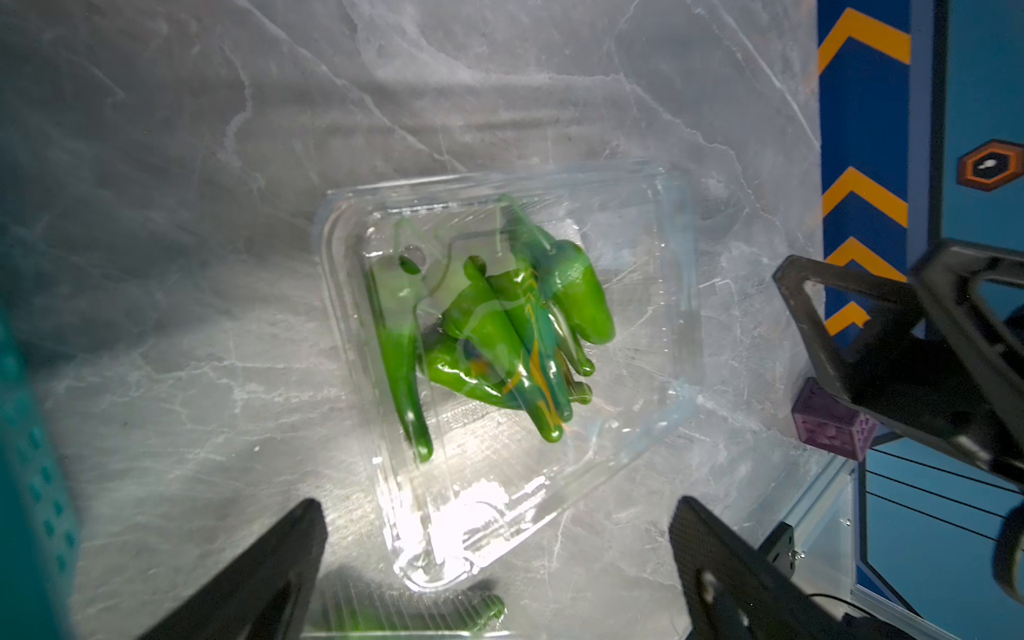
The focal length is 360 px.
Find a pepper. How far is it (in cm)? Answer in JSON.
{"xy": [570, 285], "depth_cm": 15.2}
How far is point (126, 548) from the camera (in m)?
0.135
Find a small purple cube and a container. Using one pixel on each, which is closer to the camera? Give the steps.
Small purple cube: at (833, 428), depth ≈ 38.8 cm
Container: at (464, 503), depth ≈ 20.7 cm
Depths: 20.7 < 38.8
Closer: container
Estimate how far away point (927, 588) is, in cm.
51.8
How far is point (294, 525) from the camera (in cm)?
8.2
